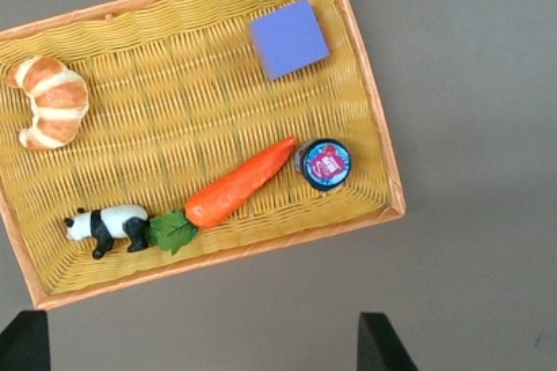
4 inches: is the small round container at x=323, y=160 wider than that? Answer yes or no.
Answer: No.
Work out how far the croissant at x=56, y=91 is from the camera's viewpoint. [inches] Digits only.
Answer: 21.0
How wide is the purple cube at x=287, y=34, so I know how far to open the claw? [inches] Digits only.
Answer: 2.5
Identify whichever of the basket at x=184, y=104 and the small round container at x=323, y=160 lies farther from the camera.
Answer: basket
